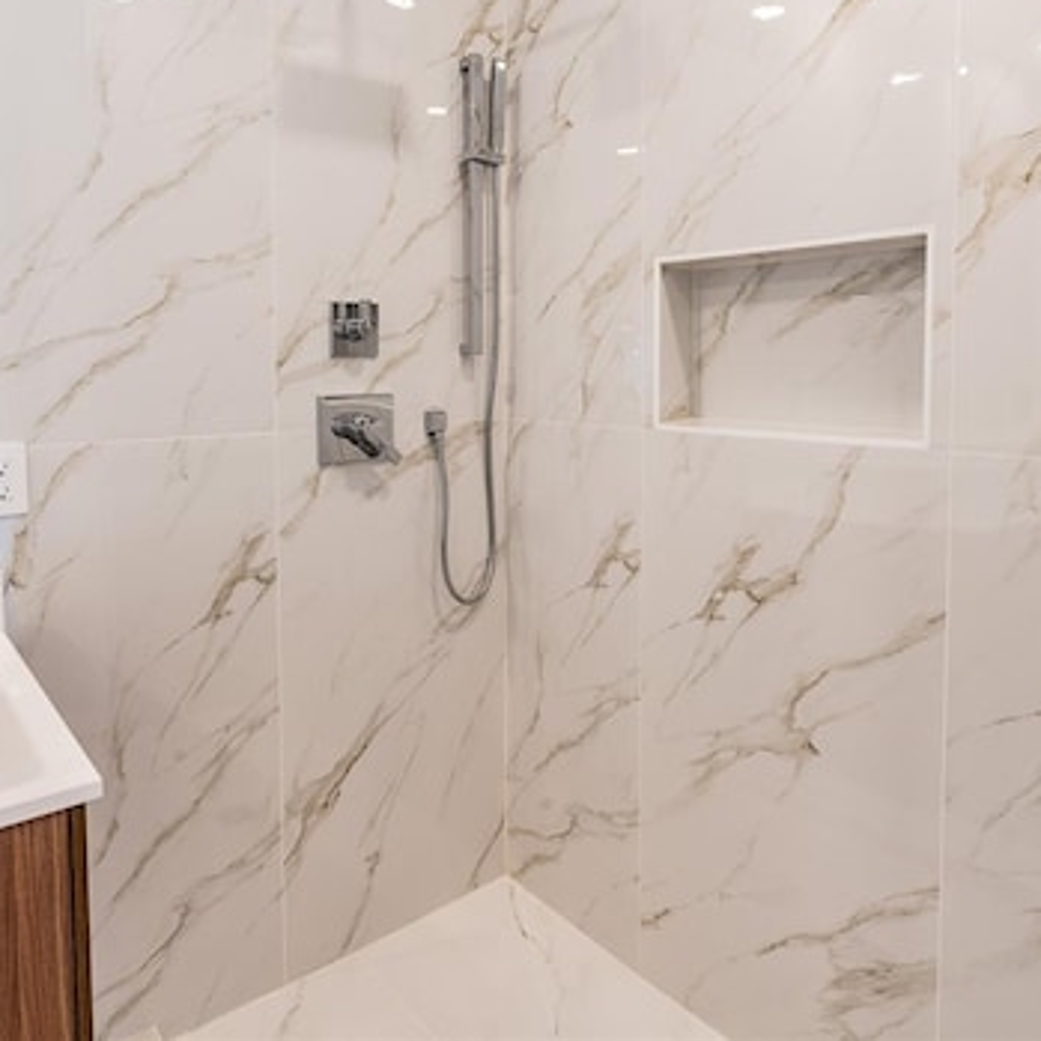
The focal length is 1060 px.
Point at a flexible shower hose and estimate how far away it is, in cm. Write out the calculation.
Location: (487, 422)
Edge pixels: (463, 604), (496, 168)
Apparent size = sqrt((496 - 463)**2 + (604 - 168)**2) = 437 px
Actual size ~ 99.0 cm
Depth = focal length * actual size / apparent size = 1060 * 99.0 / 437 = 240.1 cm
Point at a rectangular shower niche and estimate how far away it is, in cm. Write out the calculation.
Location: (797, 341)
Edge pixels: (657, 347), (926, 332)
Apparent size = sqrt((926 - 657)**2 + (347 - 332)**2) = 269 px
Actual size ~ 49.9 cm
Depth = focal length * actual size / apparent size = 1060 * 49.9 / 269 = 196.6 cm
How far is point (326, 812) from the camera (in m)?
2.193
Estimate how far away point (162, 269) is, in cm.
192.6
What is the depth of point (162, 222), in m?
1.925
